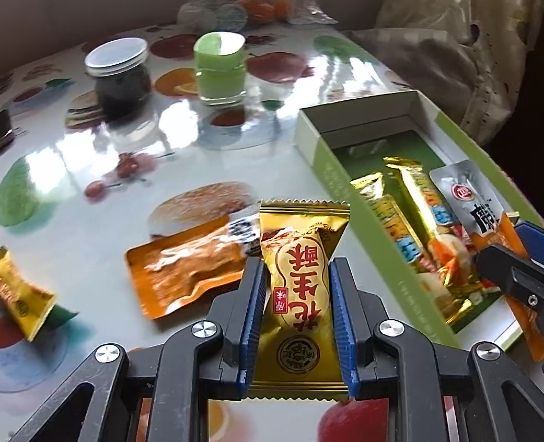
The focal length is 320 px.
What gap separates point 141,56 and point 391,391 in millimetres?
334

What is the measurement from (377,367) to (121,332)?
0.170 metres

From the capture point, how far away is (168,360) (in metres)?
0.070

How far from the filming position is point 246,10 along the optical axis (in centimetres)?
40.8

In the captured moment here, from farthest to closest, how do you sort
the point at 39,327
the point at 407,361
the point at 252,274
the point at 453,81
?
the point at 453,81 > the point at 39,327 > the point at 252,274 > the point at 407,361

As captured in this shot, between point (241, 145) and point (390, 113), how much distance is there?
6.26 inches

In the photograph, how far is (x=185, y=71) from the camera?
1.159 ft

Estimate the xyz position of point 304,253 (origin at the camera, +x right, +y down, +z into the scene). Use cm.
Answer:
(1.2, 1.2, 11.7)

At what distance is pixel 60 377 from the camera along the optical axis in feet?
0.521

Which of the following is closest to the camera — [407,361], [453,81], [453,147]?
[407,361]

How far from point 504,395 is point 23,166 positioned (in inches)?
14.84

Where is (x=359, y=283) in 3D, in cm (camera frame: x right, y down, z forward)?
(6.0, 4.4, 21.4)

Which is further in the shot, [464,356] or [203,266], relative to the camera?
[203,266]

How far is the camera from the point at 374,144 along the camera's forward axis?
0.289 metres

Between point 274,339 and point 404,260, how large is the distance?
11.5 centimetres

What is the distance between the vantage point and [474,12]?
0.427 metres

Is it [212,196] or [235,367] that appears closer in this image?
[235,367]

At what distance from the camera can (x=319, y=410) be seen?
0.166 meters

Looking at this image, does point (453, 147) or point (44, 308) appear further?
point (453, 147)

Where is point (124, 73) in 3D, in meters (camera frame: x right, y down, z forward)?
(-0.152, -0.144, 0.276)

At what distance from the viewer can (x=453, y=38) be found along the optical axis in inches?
20.39

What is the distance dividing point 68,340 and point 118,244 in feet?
0.268

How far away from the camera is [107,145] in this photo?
0.902 feet
